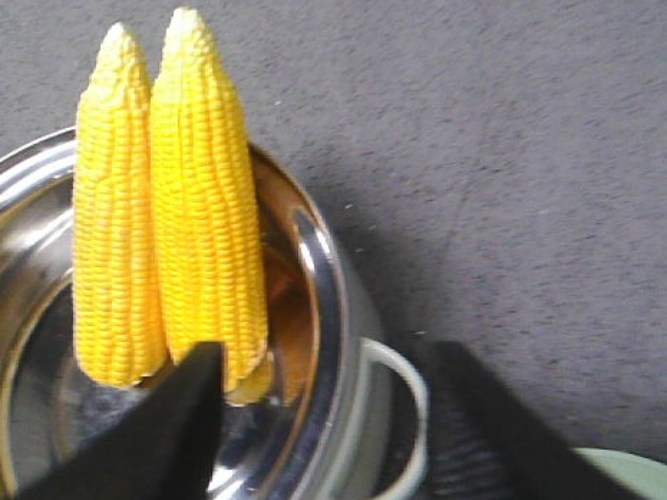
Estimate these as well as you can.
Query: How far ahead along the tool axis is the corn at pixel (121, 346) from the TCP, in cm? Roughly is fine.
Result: About 21 centimeters.
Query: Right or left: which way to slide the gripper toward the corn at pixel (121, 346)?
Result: Left.
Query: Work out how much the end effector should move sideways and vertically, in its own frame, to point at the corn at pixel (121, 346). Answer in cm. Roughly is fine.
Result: 10 centimeters left, 12 centimeters down.
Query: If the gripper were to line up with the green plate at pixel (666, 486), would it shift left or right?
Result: Right.
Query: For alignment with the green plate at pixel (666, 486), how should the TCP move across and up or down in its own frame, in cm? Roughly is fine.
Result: 16 centimeters right, 17 centimeters down.
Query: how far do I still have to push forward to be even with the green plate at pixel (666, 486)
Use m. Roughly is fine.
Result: About 0.16 meters.
